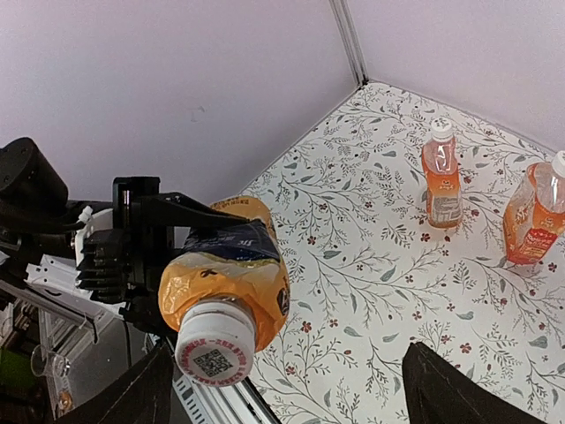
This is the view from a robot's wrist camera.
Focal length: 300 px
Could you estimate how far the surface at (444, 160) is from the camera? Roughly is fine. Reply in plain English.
The surface at (444, 160) is at a depth of 0.36 m.
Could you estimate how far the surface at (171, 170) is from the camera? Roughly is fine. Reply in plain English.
The surface at (171, 170) is at a depth of 0.63 m.
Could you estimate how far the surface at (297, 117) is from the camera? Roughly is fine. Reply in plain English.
The surface at (297, 117) is at a depth of 0.76 m.
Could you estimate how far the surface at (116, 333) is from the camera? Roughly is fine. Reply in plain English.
The surface at (116, 333) is at a depth of 0.60 m.
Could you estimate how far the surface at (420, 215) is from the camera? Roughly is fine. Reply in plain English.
The surface at (420, 215) is at a depth of 0.50 m.
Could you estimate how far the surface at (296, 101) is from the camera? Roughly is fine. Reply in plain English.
The surface at (296, 101) is at a depth of 0.74 m.
